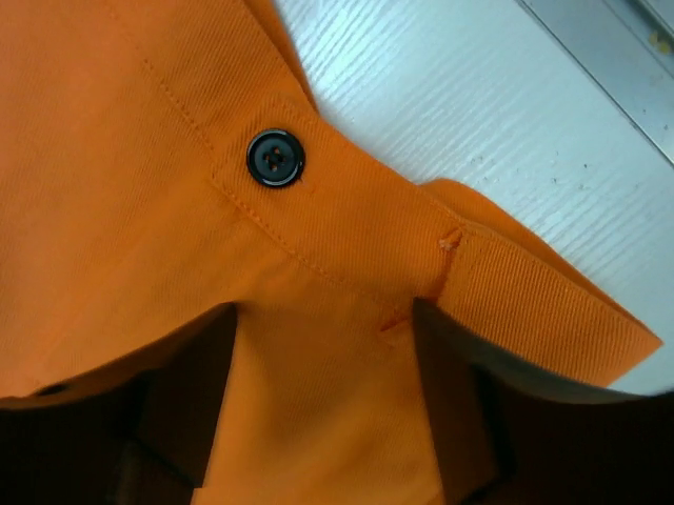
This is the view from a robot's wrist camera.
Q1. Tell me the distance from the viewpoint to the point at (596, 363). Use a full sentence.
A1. In camera coordinates, the point at (596, 363) has a depth of 14.6 cm.

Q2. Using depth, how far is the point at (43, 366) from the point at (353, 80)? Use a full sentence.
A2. A string stretched from the point at (43, 366) to the point at (353, 80) would measure 17.8 cm.

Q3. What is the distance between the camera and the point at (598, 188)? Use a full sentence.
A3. The depth of the point at (598, 188) is 15.8 cm.

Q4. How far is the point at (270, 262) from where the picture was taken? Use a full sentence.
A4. Along the camera's viewing axis, the point at (270, 262) is 15.3 cm out.

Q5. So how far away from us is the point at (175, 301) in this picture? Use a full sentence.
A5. The z-distance from the camera to the point at (175, 301) is 16.0 cm.

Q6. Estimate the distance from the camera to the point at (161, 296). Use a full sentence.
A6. The point at (161, 296) lies at roughly 16.0 cm from the camera.

